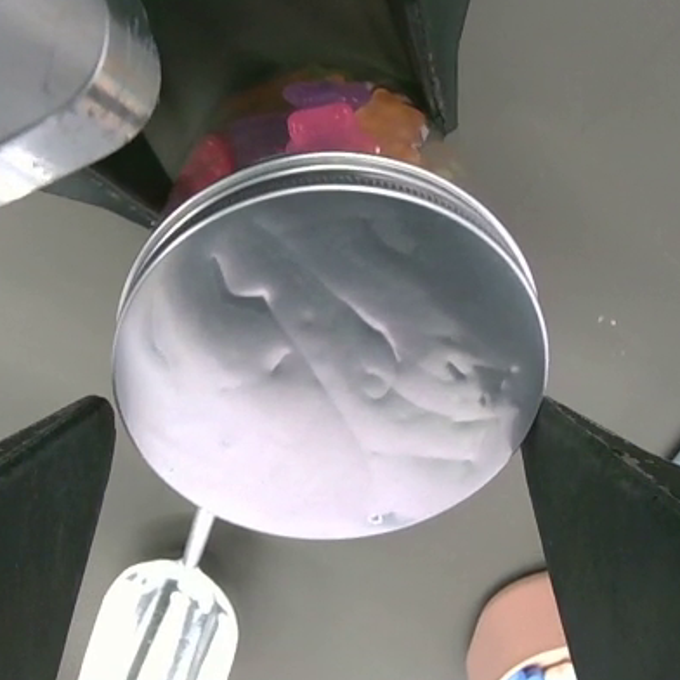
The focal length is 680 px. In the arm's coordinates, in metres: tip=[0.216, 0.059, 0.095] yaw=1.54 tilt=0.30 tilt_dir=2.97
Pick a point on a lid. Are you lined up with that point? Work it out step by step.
Lid: pixel (332, 363)
Spot straight below the gripper: (314, 415)
Offset right in the image: about 0.002 m
Offset up in the image: about 0.025 m
Image right, in the arm's axes = (cos(yaw), sin(yaw)) = (cos(1.54), sin(1.54)) = (0.031, 1.000)
Image up, in the arm's axes = (-sin(yaw), cos(yaw)) = (-1.000, 0.031)
Move = offset right * image right + offset up * image up = 0.002 * (0.031, 1.000) + 0.025 * (-1.000, 0.031) = (-0.025, 0.003) m
Goal = tip + move = (0.216, 0.059) + (-0.025, 0.003) = (0.191, 0.062) m
Distance to move = sqrt((-0.025)^2 + 0.003^2) = 0.025 m
Lined up (within 0.02 m)? 0.025 >= 0.02, so no
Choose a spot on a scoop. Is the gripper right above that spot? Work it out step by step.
Scoop: pixel (150, 656)
Spot straight below the gripper: (314, 415)
Offset right in the image: about -0.069 m
Offset up in the image: about -0.176 m
Image right, in the arm's axes = (cos(yaw), sin(yaw)) = (cos(1.54), sin(1.54)) = (0.031, 1.000)
Image up, in the arm's axes = (-sin(yaw), cos(yaw)) = (-1.000, 0.031)
Move = offset right * image right + offset up * image up = -0.069 * (0.031, 1.000) + (-0.176) * (-1.000, 0.031) = (0.174, -0.074) m
Goal = tip + move = (0.216, 0.059) + (0.174, -0.074) = (0.390, -0.015) m
Distance to move = sqrt(0.174^2 + (-0.074)^2) = 0.189 m
Lined up (within 0.02 m)? 0.189 >= 0.02, so no
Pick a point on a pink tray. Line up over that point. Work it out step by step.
Pink tray: pixel (521, 660)
Spot straight below the gripper: (314, 415)
Offset right in the image: about 0.087 m
Offset up in the image: about -0.173 m
Image right, in the arm's axes = (cos(yaw), sin(yaw)) = (cos(1.54), sin(1.54)) = (0.031, 1.000)
Image up, in the arm's axes = (-sin(yaw), cos(yaw)) = (-1.000, 0.031)
Move = offset right * image right + offset up * image up = 0.087 * (0.031, 1.000) + (-0.173) * (-1.000, 0.031) = (0.176, 0.082) m
Goal = tip + move = (0.216, 0.059) + (0.176, 0.082) = (0.392, 0.141) m
Distance to move = sqrt(0.176^2 + 0.082^2) = 0.194 m
Lined up already (within 0.02 m)? 0.194 >= 0.02, so no
